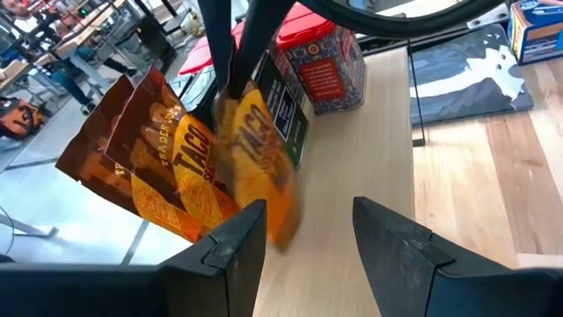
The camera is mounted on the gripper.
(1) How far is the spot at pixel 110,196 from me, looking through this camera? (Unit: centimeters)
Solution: ~16.6 centimeters
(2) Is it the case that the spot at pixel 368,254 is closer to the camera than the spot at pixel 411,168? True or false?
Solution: true
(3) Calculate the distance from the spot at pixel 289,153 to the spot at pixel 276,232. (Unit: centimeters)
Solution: ~6.5 centimeters
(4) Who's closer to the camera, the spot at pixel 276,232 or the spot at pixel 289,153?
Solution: the spot at pixel 276,232
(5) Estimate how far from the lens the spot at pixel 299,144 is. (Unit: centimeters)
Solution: ~23.8 centimeters
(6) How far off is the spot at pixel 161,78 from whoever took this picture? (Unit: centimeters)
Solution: ~18.0 centimeters
